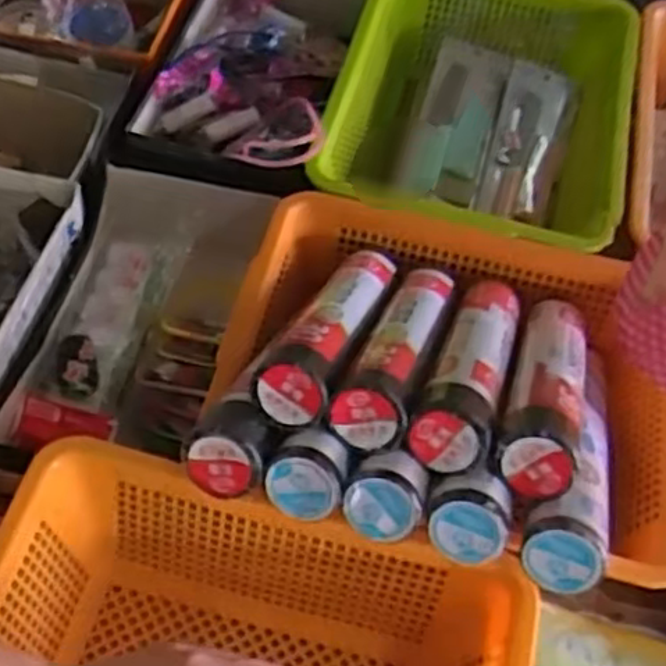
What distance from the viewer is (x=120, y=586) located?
28.46 inches

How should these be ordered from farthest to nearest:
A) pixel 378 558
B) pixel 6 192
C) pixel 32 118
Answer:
1. pixel 32 118
2. pixel 6 192
3. pixel 378 558

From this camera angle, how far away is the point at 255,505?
25.26 inches

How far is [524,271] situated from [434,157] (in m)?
0.278

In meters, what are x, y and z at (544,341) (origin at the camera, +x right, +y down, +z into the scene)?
(0.169, 0.007, 0.739)

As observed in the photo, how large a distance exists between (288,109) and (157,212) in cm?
17.5

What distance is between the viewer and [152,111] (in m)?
0.926

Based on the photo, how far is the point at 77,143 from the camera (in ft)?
3.010

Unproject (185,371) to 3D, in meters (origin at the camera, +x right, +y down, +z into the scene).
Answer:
(-0.132, 0.035, 0.806)

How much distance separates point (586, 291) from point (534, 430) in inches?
10.63

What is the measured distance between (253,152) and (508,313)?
10.98 inches

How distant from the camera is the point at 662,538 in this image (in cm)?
67.1

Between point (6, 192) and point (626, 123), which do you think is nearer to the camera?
point (6, 192)

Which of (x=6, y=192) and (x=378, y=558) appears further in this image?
(x=6, y=192)

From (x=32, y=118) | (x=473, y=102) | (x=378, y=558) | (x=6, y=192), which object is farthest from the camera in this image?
(x=473, y=102)

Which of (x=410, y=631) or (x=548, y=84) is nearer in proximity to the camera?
(x=410, y=631)

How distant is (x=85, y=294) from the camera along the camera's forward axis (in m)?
0.817

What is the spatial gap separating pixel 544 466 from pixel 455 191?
1.419 ft

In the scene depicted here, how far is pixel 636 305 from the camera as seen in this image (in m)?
0.554

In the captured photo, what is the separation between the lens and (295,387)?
0.606 meters

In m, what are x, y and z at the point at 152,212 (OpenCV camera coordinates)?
(-0.175, -0.117, 0.870)

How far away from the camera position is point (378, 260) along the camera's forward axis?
799 mm

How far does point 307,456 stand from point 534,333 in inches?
10.55
